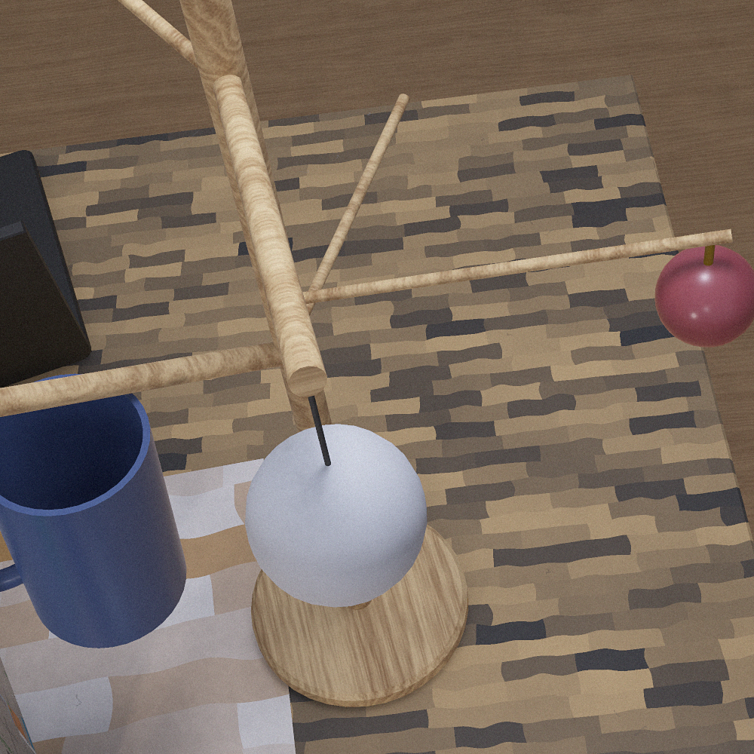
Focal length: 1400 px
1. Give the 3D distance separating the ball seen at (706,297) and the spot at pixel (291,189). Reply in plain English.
The distance from the ball seen at (706,297) to the spot at pixel (291,189) is 535 mm.
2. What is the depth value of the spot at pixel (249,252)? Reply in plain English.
The spot at pixel (249,252) has a depth from the camera of 573 mm.
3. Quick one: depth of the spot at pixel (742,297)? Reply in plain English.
The range from the camera to the spot at pixel (742,297) is 563 mm.
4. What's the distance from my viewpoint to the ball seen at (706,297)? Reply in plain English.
From the viewpoint of this photo, the ball seen at (706,297) is 561 mm away.
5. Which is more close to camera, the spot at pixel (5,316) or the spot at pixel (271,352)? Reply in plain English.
Depth-wise, of the spot at pixel (5,316) and the spot at pixel (271,352), the nearer is the spot at pixel (271,352).
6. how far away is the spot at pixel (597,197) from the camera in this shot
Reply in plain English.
Judging by eye, the spot at pixel (597,197) is 1006 mm from the camera.
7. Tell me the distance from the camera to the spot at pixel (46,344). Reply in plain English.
The camera sees the spot at pixel (46,344) at a depth of 921 mm.
